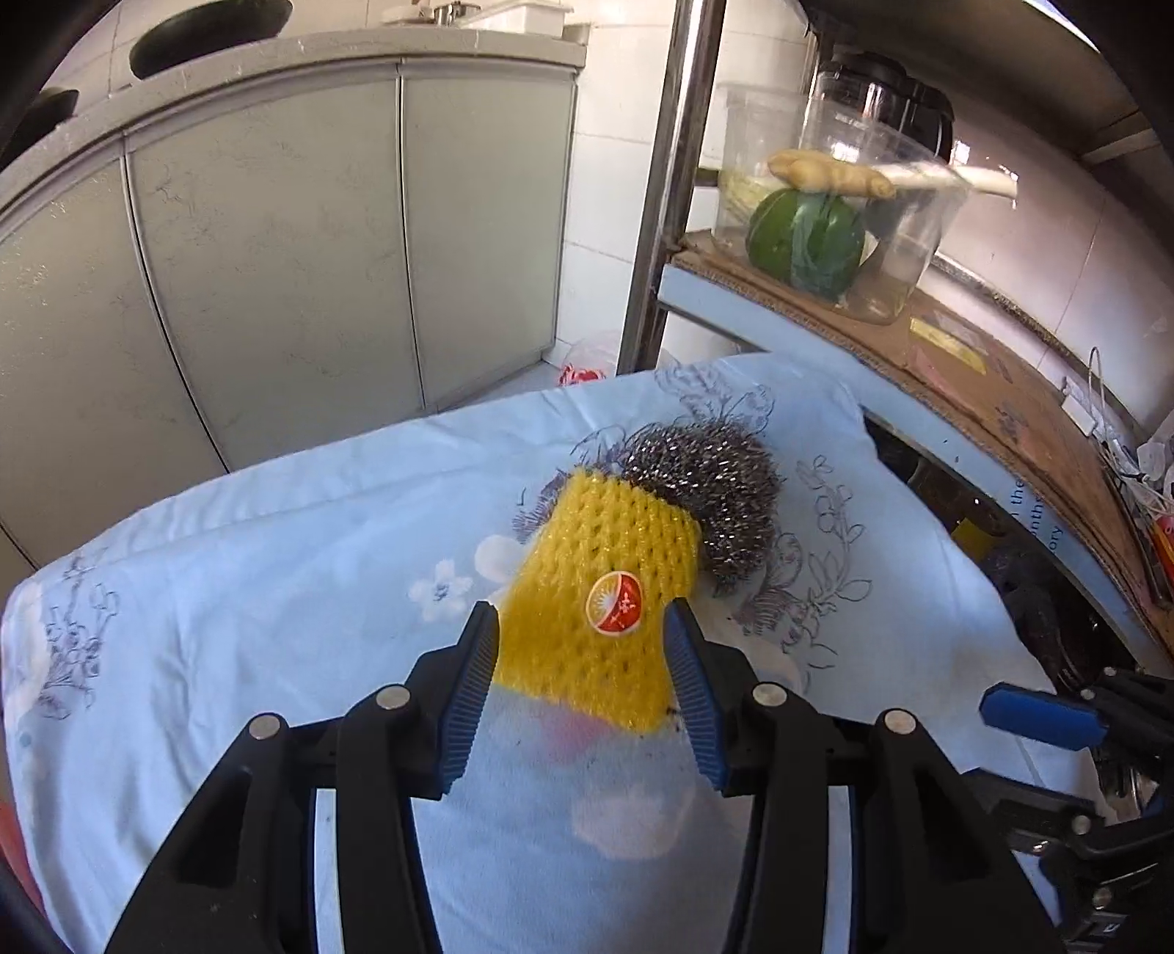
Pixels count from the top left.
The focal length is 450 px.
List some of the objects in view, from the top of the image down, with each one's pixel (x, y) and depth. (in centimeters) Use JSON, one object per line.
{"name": "ginger root", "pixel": [806, 171], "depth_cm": 22.6}
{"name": "green vegetable", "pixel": [814, 244], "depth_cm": 26.8}
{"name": "clear plastic container", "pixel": [861, 248], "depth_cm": 26.7}
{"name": "clear plastic container", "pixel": [595, 357], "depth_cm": 80.4}
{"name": "yellow foam fruit net", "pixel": [581, 619], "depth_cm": 12.8}

